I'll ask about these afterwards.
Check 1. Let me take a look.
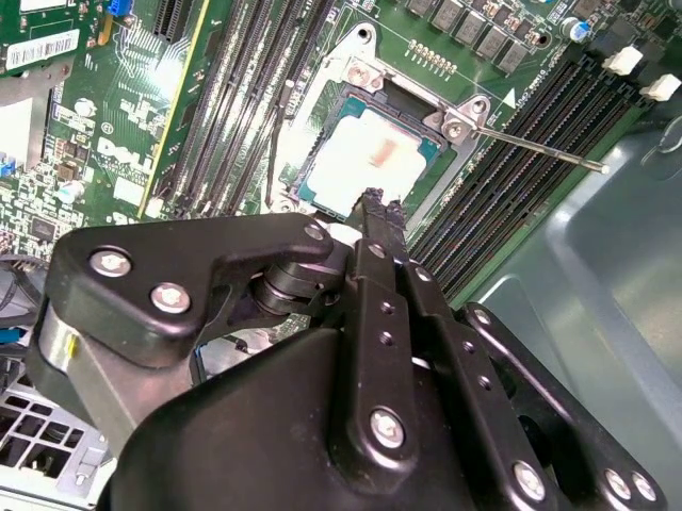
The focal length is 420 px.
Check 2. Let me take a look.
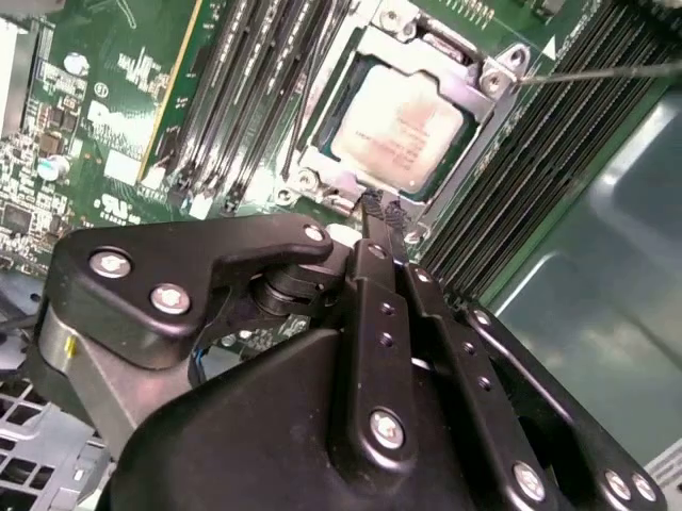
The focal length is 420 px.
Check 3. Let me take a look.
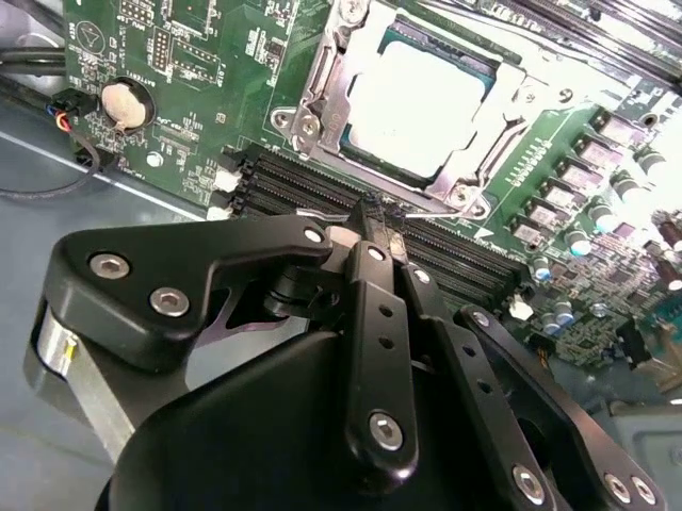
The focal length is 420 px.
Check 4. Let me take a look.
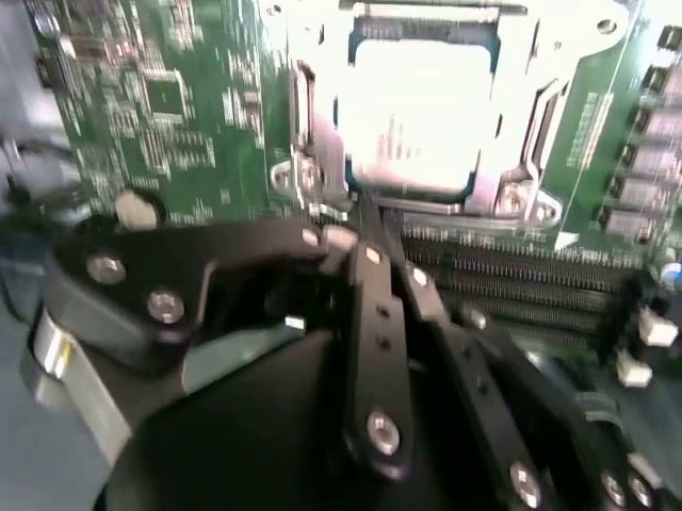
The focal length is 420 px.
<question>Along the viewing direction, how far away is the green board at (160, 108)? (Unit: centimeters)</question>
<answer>15.7</answer>
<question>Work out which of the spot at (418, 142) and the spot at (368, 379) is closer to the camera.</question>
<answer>spot at (368, 379)</answer>
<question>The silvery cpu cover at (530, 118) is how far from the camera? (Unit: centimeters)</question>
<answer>12.3</answer>
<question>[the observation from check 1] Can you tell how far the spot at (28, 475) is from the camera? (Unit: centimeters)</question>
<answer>21.8</answer>
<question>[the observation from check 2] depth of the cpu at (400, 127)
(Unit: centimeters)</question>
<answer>16.7</answer>
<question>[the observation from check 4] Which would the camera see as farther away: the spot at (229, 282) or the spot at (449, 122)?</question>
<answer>spot at (449, 122)</answer>
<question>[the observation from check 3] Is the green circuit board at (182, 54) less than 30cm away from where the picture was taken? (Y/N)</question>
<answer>Y</answer>
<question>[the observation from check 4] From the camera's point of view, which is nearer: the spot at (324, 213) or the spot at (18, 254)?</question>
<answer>spot at (324, 213)</answer>
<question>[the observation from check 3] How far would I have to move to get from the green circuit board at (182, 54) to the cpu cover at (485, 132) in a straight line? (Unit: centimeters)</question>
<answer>12.3</answer>
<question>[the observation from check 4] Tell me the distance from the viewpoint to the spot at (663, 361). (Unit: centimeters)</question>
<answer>16.0</answer>
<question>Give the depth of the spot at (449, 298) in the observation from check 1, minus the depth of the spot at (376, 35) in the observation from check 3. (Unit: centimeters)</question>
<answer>8.8</answer>
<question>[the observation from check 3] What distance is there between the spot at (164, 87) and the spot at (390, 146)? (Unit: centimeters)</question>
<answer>10.0</answer>
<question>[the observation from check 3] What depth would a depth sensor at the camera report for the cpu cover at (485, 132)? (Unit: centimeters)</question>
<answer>15.9</answer>
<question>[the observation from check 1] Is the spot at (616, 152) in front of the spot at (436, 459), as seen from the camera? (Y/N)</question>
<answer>N</answer>
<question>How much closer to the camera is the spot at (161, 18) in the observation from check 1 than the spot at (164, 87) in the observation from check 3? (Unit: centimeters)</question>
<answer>2.5</answer>
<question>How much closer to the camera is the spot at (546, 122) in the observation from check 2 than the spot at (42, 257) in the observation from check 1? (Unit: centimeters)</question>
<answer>5.8</answer>
